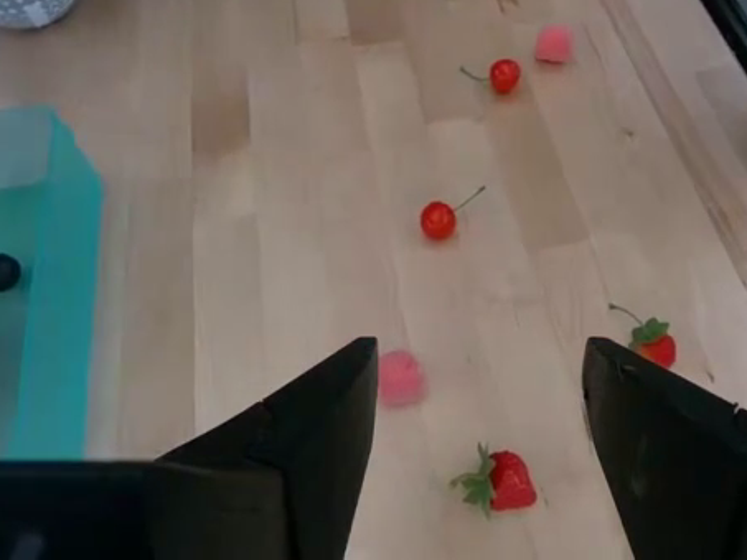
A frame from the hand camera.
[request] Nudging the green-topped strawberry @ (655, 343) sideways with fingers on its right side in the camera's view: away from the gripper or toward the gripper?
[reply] toward the gripper
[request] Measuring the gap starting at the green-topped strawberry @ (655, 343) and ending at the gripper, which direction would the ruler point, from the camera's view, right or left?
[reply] left
